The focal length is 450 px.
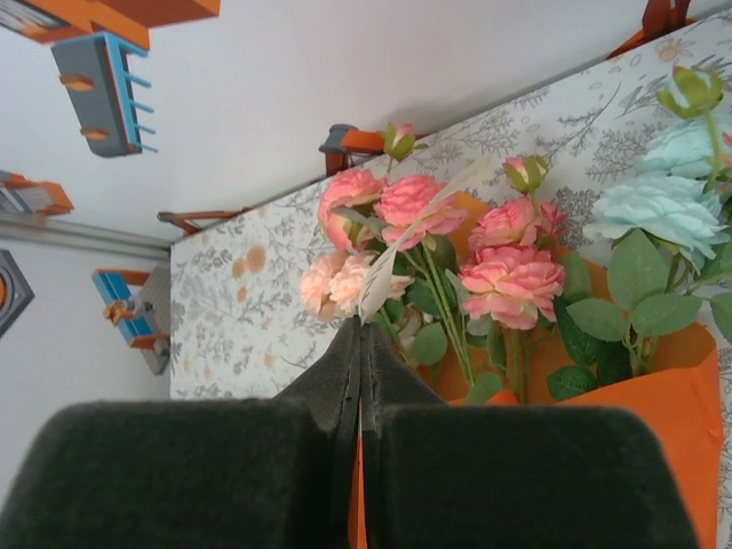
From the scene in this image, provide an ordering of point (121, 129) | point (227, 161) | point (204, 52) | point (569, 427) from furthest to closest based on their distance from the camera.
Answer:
point (227, 161) → point (121, 129) → point (204, 52) → point (569, 427)

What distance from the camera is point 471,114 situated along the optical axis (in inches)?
17.61

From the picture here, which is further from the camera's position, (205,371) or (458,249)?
(205,371)

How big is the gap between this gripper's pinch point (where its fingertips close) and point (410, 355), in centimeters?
25.6

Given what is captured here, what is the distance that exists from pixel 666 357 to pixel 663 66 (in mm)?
217

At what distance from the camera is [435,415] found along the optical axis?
34mm

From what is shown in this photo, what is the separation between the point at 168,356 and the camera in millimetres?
788

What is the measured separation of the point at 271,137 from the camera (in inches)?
18.97

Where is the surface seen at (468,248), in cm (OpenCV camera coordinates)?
(8.3, -2.0, 37.1)

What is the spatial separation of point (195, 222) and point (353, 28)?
1.550 ft

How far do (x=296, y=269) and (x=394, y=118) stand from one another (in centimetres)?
21.8

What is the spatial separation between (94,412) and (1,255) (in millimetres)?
773

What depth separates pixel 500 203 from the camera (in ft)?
1.32

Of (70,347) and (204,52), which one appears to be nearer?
(204,52)

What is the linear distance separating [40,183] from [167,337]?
0.33 m

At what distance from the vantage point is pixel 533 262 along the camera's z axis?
311mm

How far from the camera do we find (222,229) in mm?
673

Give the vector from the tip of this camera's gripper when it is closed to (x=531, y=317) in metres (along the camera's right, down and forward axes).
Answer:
(0.117, 0.012, 0.167)

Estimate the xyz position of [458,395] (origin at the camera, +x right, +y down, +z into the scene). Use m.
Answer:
(0.077, 0.104, 0.383)

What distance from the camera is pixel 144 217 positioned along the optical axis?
2.240 feet

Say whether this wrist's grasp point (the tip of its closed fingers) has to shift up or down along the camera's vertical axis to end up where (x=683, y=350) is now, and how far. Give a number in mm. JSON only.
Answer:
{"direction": "down", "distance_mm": 32}

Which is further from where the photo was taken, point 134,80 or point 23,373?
point 23,373

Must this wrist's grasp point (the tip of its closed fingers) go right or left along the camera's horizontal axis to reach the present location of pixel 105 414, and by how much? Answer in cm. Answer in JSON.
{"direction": "left", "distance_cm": 1.8}

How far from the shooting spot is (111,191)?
58.6cm

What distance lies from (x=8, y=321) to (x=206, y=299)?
0.867 feet

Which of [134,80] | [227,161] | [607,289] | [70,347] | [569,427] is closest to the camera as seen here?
[569,427]

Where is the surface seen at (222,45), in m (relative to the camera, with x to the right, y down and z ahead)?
(-0.112, -0.175, 0.344)
